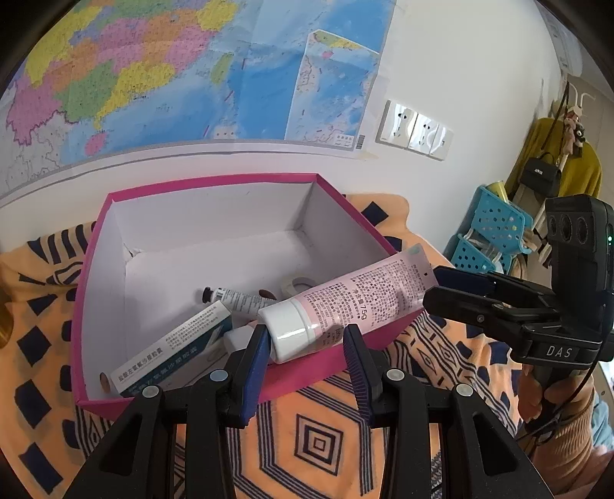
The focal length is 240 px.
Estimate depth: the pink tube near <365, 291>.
13.9 centimetres
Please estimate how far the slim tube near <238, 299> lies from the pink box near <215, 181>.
14.9 centimetres
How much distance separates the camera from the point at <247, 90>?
23.1 centimetres
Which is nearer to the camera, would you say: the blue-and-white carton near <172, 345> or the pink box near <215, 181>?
the blue-and-white carton
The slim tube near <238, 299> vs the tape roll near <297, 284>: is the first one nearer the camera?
yes
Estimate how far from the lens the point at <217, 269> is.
29.4 centimetres
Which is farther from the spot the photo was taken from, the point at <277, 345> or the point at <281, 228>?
the point at <281, 228>
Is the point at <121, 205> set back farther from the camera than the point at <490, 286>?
yes
